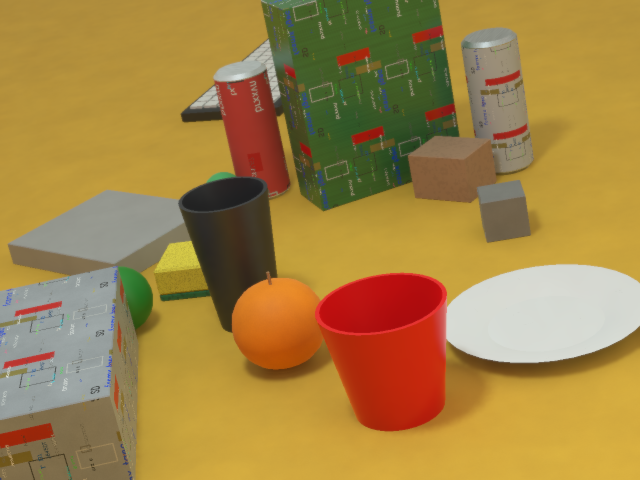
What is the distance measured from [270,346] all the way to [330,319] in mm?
78

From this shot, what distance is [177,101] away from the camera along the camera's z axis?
179.1 cm

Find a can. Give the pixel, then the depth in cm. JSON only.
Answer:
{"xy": [252, 124], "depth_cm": 137.5}

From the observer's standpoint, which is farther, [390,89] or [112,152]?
[112,152]

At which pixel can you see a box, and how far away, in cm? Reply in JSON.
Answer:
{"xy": [103, 235], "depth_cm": 134.4}

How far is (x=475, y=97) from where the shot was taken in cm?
133.0

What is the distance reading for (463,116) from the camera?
1533 mm

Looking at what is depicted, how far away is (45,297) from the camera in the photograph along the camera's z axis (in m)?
1.102

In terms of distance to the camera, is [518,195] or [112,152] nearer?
[518,195]

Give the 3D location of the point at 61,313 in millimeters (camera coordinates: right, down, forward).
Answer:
(-197, 56, 1068)

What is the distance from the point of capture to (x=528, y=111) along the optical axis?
4.951ft

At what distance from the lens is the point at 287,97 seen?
134.7 cm

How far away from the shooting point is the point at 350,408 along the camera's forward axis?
3.294ft

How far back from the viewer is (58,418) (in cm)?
93.4

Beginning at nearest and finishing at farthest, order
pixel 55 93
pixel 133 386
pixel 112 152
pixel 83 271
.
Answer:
1. pixel 133 386
2. pixel 83 271
3. pixel 112 152
4. pixel 55 93

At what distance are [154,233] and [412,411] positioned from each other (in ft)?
1.459

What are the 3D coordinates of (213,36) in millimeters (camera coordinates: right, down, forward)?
(-157, -299, 2064)

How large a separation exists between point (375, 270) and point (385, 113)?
7.99 inches
